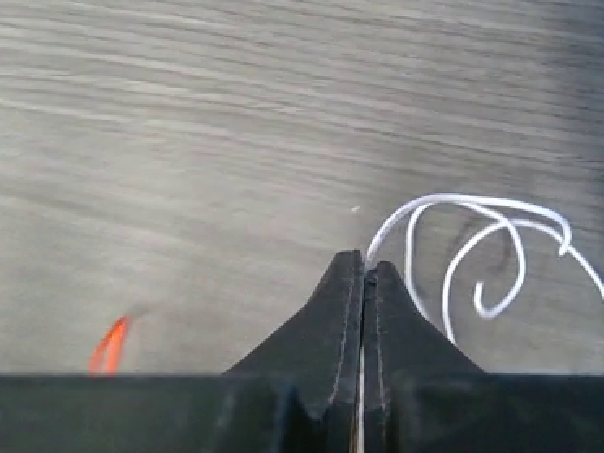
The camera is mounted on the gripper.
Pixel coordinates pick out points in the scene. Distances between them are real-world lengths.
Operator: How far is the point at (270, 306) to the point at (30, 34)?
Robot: 128 mm or so.
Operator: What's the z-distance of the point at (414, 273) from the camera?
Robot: 199 mm from the camera.
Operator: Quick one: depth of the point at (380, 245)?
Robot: Depth: 202 mm.
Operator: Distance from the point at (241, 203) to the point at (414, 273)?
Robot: roughly 62 mm
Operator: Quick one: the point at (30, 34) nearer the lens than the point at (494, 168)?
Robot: No.
